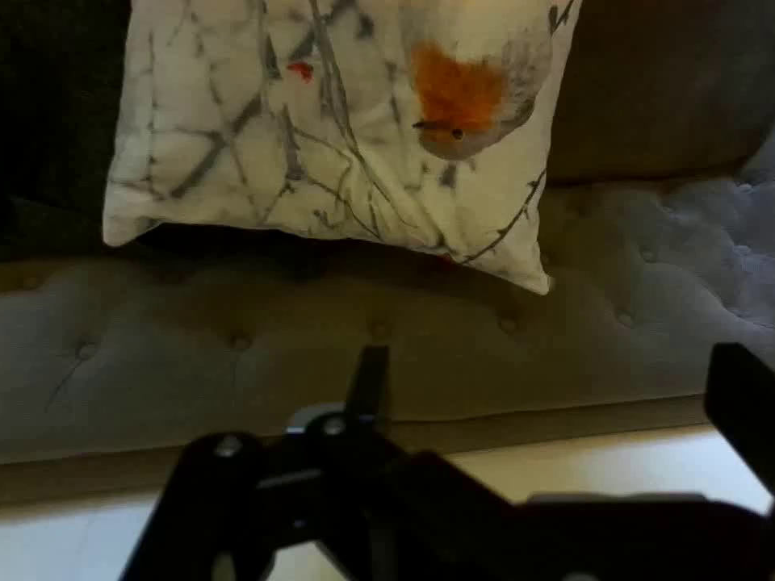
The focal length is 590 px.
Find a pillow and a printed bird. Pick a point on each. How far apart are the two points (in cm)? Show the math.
Pillow: at (334, 118), depth ≈ 53.6 cm
Printed bird: at (478, 41), depth ≈ 51.3 cm
Difference across the image ≈ 14.2 cm
Depth difference = 53.6 - 51.3 = 2.3 cm
Total distance = √(difference across the image² + depth difference²) = √(14.2² + 2.3²) = 14.4 cm
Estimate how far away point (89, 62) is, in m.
0.575
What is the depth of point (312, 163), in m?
0.547
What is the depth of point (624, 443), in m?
0.750
